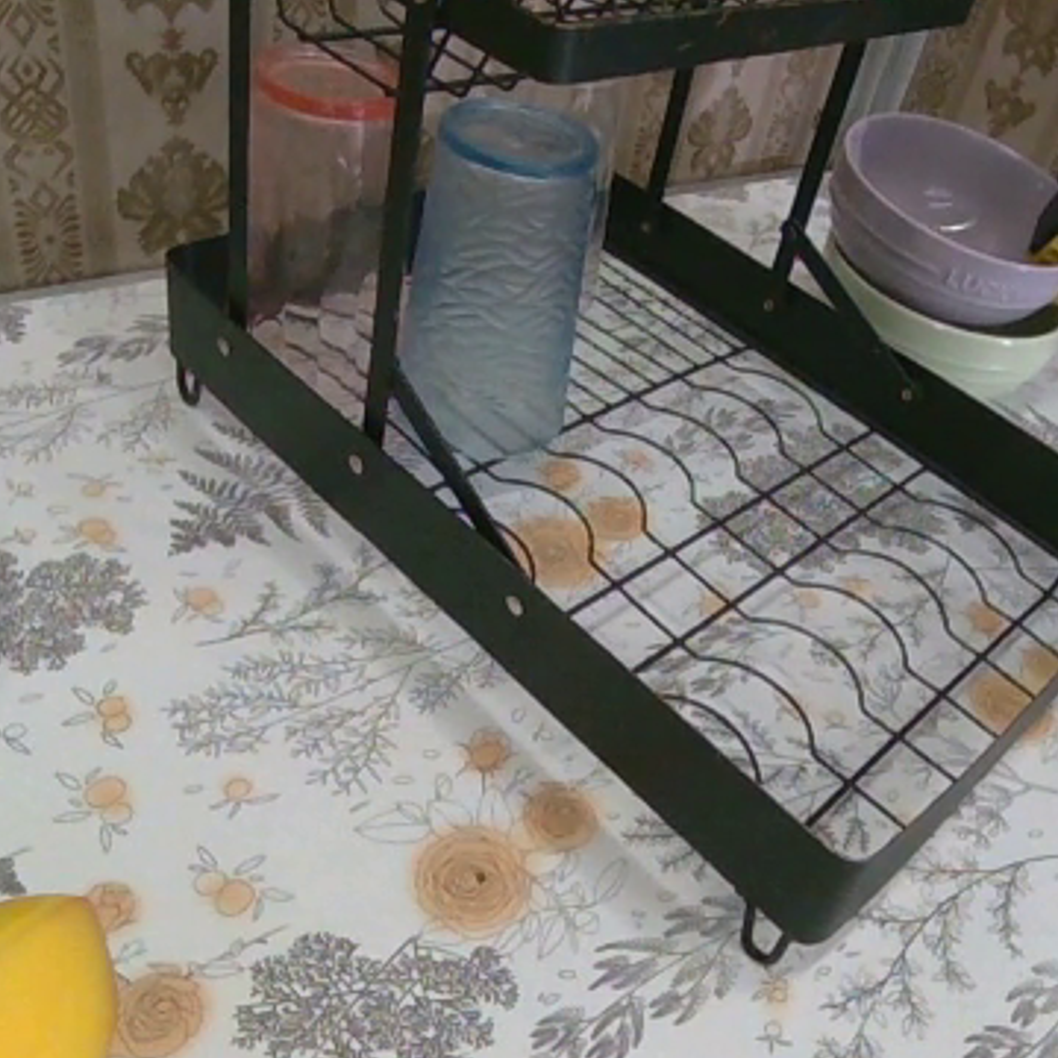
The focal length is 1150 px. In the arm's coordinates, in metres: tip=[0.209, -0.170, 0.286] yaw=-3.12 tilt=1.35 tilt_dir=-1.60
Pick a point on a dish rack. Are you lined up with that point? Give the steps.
Dish rack: pixel (589, 697)
Going straight down, the gripper lands: below the picture
Gap right in the picture ≈ 0.021 m
Gap up in the picture ≈ 0.223 m
Picture right, in the arm's axes = (cos(yaw), sin(yaw)) = (cos(-3.12), sin(-3.12)) = (-1.000, -0.022)
Picture up, in the arm's axes = (-sin(yaw), cos(yaw)) = (0.022, -1.000)
Move = gap right · picture right + gap up · picture up = 0.021 · (-1.000, -0.022) + 0.223 · (0.022, -1.000) = (-0.016, -0.223) m
Target = tip + move = (0.209, -0.170) + (-0.016, -0.223) = (0.193, -0.393) m
Distance to move = √((-0.016)² + (-0.223)²) = 0.224 m
Lined up (within 0.02 m)? 0.224 ≥ 0.02, so no
